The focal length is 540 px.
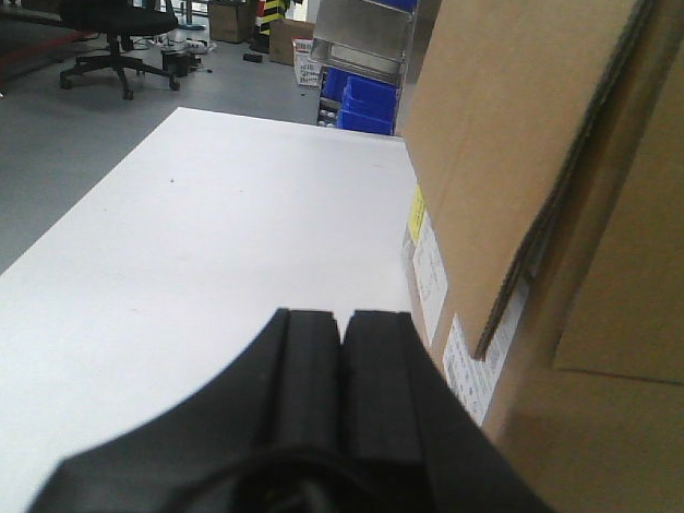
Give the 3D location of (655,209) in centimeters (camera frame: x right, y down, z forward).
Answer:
(9.3, -1.4, 16.2)

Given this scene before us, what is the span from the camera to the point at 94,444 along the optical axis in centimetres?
26.9

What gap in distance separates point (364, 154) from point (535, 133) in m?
0.519

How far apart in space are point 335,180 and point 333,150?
0.099m

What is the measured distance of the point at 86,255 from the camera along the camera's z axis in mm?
409

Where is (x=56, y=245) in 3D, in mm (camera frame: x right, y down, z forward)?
(-222, -9, 417)

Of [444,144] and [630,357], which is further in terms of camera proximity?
[444,144]

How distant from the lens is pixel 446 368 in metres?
0.282

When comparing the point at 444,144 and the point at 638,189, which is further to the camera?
the point at 444,144

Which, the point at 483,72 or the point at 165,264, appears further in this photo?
the point at 165,264

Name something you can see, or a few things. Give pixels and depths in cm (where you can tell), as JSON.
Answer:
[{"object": "white worktop", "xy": [203, 236], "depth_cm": 46.0}, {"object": "black office chair", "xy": [116, 39]}, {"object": "box", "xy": [507, 138], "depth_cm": 21.4}]

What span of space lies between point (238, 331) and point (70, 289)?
0.122 m

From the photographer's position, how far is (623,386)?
197 millimetres

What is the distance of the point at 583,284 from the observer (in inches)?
6.87

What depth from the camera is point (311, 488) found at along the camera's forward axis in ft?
0.220

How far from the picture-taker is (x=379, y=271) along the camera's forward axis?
45.5cm

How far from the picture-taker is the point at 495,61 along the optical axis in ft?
0.822

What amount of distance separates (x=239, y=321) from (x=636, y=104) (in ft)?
0.907
